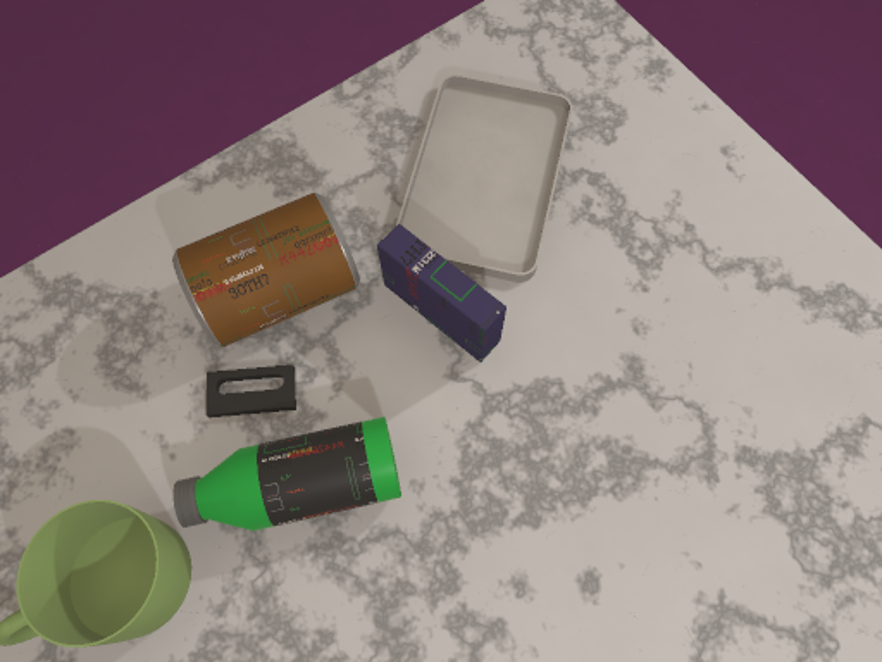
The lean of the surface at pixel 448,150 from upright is 90 deg.
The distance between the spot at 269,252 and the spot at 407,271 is 9 cm.
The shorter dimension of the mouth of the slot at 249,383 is 1 cm.
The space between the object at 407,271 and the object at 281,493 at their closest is 8 cm.
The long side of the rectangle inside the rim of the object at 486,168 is 16 cm.
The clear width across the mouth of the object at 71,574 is 8 cm.
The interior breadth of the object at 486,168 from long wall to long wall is 11 cm.
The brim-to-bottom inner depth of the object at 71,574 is 6 cm.
